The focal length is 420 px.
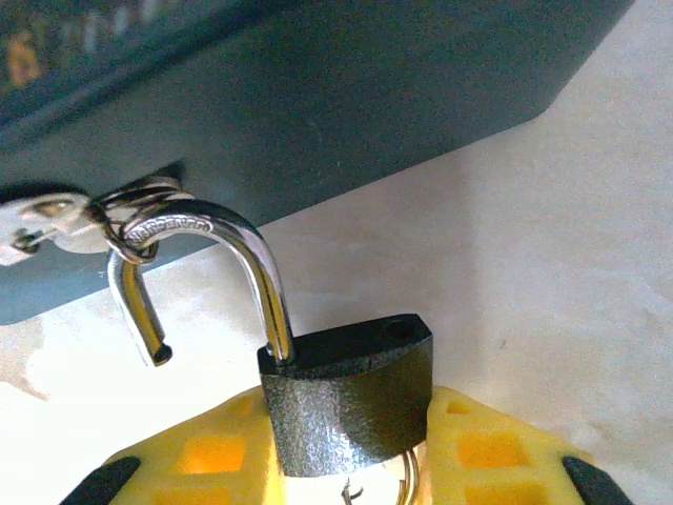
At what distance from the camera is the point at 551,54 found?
0.06m

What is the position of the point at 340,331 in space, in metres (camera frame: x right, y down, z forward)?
(0.001, 0.015, 0.083)

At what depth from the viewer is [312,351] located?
0.251 ft

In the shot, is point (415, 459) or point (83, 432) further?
point (83, 432)

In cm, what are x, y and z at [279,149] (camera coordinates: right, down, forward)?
(-0.9, -1.7, 6.7)

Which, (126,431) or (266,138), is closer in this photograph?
(266,138)

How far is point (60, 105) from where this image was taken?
0.145 ft

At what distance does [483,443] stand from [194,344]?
0.07 meters

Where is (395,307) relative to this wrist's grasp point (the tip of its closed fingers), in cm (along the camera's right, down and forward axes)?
(1.3, -2.3, 0.5)

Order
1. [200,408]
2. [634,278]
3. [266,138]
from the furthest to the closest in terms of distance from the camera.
1. [200,408]
2. [634,278]
3. [266,138]

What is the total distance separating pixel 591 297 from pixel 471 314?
26mm

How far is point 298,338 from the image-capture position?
82mm

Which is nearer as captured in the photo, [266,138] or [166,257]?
[266,138]

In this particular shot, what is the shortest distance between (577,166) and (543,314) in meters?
0.03

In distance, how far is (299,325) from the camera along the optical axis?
0.338ft

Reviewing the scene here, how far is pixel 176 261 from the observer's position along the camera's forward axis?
0.360 ft

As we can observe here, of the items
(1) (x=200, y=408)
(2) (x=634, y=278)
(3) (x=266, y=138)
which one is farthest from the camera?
(1) (x=200, y=408)

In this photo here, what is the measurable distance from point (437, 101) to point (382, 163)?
2.2cm

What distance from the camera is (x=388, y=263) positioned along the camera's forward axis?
9.9 cm

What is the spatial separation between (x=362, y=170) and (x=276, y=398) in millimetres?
49

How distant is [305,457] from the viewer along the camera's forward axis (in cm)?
7.2

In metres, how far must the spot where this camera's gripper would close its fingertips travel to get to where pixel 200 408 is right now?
0.04

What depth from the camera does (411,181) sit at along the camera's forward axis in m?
0.10

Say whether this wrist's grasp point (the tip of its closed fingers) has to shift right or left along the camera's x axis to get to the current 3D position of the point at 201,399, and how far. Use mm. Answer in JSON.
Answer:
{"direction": "left", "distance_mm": 36}

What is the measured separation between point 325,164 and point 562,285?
0.06 meters

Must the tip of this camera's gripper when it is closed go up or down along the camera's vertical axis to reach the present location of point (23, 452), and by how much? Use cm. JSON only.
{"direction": "down", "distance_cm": 2.2}

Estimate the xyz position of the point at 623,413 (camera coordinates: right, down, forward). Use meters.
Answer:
(0.062, 0.034, 0.088)
